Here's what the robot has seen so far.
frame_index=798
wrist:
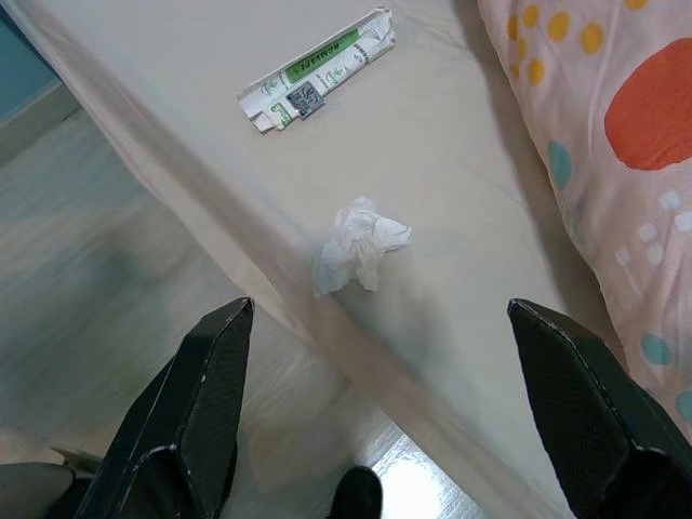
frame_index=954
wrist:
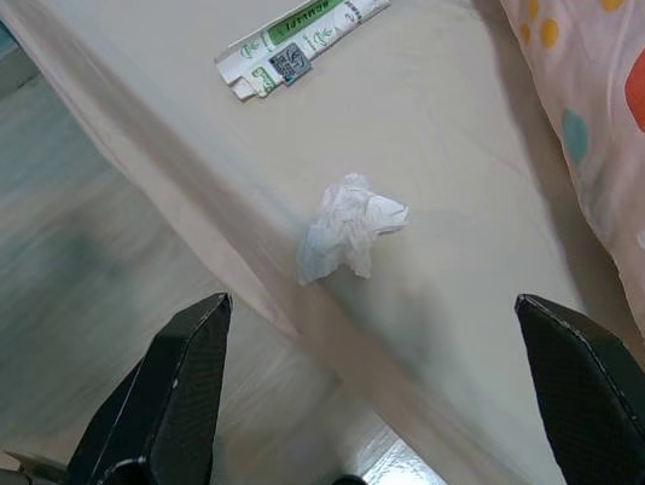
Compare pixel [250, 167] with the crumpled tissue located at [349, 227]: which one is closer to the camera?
crumpled tissue located at [349, 227]
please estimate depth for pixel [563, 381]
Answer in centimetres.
8.9
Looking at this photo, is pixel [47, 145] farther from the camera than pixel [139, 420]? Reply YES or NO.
YES.
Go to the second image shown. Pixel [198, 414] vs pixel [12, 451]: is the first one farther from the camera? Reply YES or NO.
NO.
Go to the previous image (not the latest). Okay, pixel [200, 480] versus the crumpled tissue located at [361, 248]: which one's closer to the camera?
pixel [200, 480]
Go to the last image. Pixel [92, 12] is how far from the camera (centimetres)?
41.6
